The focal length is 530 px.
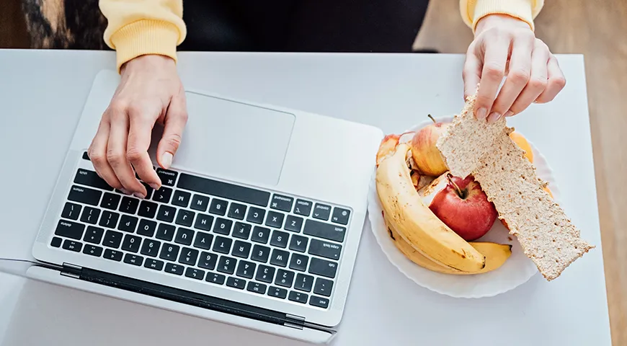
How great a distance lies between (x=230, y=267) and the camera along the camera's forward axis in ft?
2.10

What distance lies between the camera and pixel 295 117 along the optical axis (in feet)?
2.33

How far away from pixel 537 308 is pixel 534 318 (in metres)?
0.01

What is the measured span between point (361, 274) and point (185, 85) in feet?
1.17

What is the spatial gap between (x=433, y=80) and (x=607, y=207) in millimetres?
656

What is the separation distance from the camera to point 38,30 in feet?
3.80

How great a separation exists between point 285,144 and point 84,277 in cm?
30

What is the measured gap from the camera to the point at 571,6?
124 centimetres

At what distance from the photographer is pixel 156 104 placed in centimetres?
68

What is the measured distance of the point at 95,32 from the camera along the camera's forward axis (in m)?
1.15

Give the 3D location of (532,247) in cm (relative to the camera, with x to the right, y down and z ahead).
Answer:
(24, 8, 59)

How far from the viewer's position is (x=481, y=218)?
60 centimetres

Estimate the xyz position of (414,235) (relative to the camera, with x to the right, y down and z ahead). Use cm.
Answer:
(11, 7, 59)

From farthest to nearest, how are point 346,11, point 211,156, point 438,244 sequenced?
point 346,11
point 211,156
point 438,244

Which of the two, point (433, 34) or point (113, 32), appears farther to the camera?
point (433, 34)

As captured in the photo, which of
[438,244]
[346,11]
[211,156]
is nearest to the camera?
[438,244]

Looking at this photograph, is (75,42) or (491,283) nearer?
(491,283)

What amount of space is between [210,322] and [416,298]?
26cm

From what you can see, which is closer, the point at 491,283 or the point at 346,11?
the point at 491,283

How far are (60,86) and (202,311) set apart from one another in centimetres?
39

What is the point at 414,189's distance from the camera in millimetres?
602

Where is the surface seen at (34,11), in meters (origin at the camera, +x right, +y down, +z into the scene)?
(-0.61, -0.35, 1.16)

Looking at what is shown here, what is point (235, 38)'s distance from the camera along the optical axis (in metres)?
1.07
